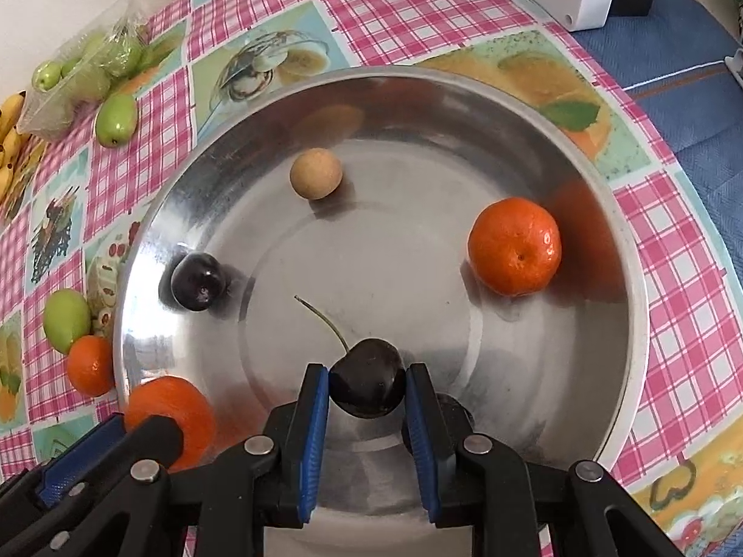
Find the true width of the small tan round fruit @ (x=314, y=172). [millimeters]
About 25 millimeters across.
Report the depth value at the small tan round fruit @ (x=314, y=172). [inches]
6.5 inches from the camera.
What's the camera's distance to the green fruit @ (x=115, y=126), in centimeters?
About 22.8 centimeters from the camera.
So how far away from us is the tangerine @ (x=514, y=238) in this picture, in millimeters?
124 millimeters, roughly.
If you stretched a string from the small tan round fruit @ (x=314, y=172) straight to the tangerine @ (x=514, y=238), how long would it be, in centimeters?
Around 9.2 centimeters.
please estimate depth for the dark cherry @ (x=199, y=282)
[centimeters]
About 16.8 centimeters.
